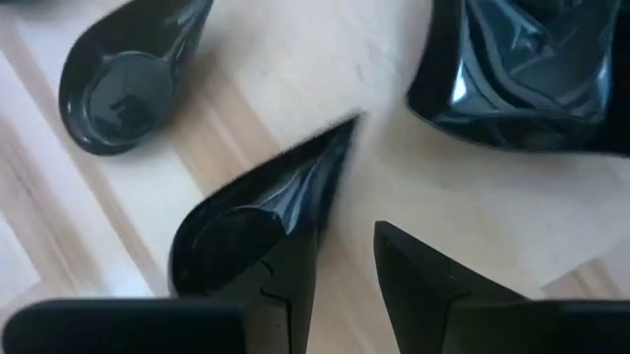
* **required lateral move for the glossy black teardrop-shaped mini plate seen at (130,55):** left
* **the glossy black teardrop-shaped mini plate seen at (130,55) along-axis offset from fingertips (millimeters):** 36
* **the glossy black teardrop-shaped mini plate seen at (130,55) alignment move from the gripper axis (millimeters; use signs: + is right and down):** -82, -57
